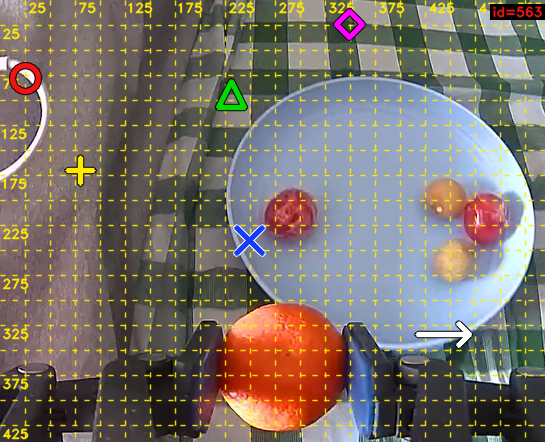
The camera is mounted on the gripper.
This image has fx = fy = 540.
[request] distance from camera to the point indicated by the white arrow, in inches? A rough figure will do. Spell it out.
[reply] twelve inches
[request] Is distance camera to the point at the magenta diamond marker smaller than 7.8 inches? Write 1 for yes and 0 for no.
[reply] 0
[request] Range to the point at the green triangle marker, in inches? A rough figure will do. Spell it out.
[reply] sixteen inches
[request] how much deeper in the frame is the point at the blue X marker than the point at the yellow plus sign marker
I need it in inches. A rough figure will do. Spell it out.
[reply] three inches
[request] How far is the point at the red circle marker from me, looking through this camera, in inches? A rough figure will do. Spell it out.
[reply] nine inches
